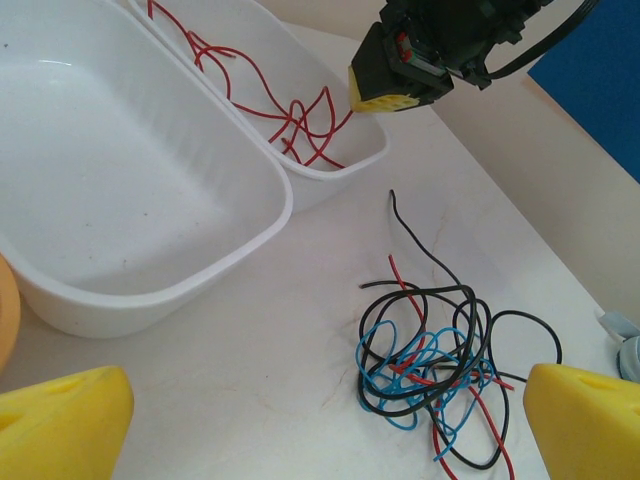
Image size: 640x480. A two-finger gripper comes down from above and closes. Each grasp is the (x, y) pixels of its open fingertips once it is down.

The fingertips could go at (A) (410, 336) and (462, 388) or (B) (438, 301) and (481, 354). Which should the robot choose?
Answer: A

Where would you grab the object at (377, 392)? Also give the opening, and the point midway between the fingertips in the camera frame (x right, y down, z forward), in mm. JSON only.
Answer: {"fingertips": [[412, 331], [463, 392]], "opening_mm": 52, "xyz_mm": [81, 85, 271]}

